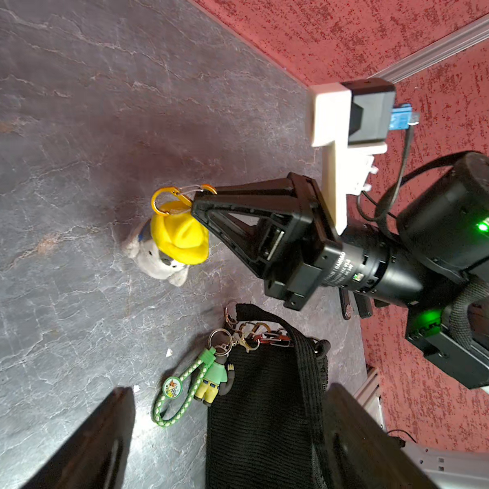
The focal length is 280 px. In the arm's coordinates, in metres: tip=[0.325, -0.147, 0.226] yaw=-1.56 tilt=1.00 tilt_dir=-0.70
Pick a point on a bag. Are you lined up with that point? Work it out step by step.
Bag: at (264, 425)
Where the gripper would land if lowered vertically: (54, 345)
Gap right in the picture ≈ 0.201 m
Gap up in the picture ≈ -0.091 m
Picture right, in the arm's axes = (cos(yaw), sin(yaw)) = (cos(-1.56), sin(-1.56)) = (0.011, -1.000)
Picture up, in the arm's axes = (-sin(yaw), cos(yaw)) = (1.000, 0.011)
Move = gap right × picture right + gap up × picture up = 0.201 × (0.011, -1.000) + (-0.091) × (1.000, 0.011) = (-0.089, -0.202) m
Target = tip + move = (0.325, -0.147) + (-0.089, -0.202) = (0.236, -0.349) m
Distance to move = √((-0.089)² + (-0.202)²) = 0.221 m
Lined up (within 0.02 m)? 0.221 ≥ 0.02, so no
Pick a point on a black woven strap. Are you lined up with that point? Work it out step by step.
Black woven strap: at (248, 311)
Where the gripper would land if lowered vertically: (54, 345)
Gap right in the picture ≈ 0.210 m
Gap up in the picture ≈ 0.026 m
Picture right, in the arm's axes = (cos(yaw), sin(yaw)) = (cos(-1.56), sin(-1.56)) = (0.011, -1.000)
Picture up, in the arm's axes = (-sin(yaw), cos(yaw)) = (1.000, 0.011)
Move = gap right × picture right + gap up × picture up = 0.210 × (0.011, -1.000) + 0.026 × (1.000, 0.011) = (0.028, -0.210) m
Target = tip + move = (0.325, -0.147) + (0.028, -0.210) = (0.353, -0.357) m
Distance to move = √(0.028² + (-0.210)²) = 0.212 m
Lined up (within 0.02 m)? 0.212 ≥ 0.02, so no
